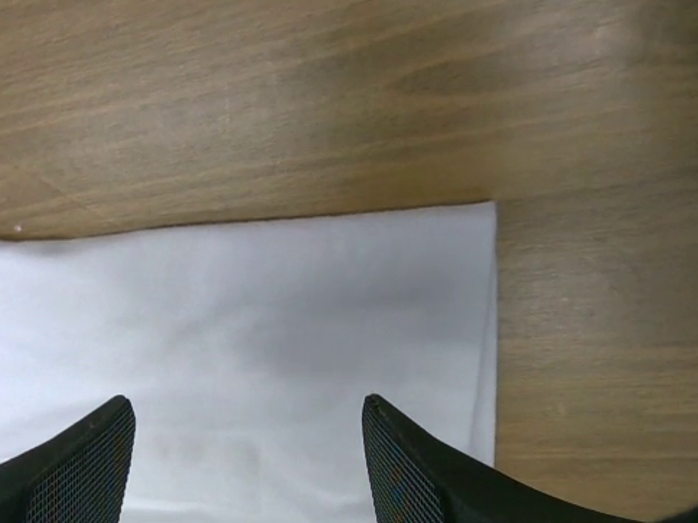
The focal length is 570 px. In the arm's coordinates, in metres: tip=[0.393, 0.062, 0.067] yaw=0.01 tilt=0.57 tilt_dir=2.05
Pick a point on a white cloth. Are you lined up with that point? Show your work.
White cloth: pixel (245, 337)
Where the gripper would land: (291, 338)
Gap right in the picture ≈ -0.017 m
Gap up in the picture ≈ -0.002 m
Picture right, in the arm's axes = (cos(yaw), sin(yaw)) = (cos(0.01), sin(0.01)) = (1.000, 0.010)
Picture up, in the arm's axes = (-sin(yaw), cos(yaw)) = (-0.010, 1.000)
Move = gap right × picture right + gap up × picture up = -0.017 × (1.000, 0.010) + (-0.002) × (-0.010, 1.000) = (-0.017, -0.002) m
Goal = tip + move = (0.393, 0.062) + (-0.017, -0.002) = (0.376, 0.060) m
Distance to move = √((-0.017)² + (-0.002)²) = 0.017 m
Lined up (within 0.02 m)? 0.017 < 0.02, so yes
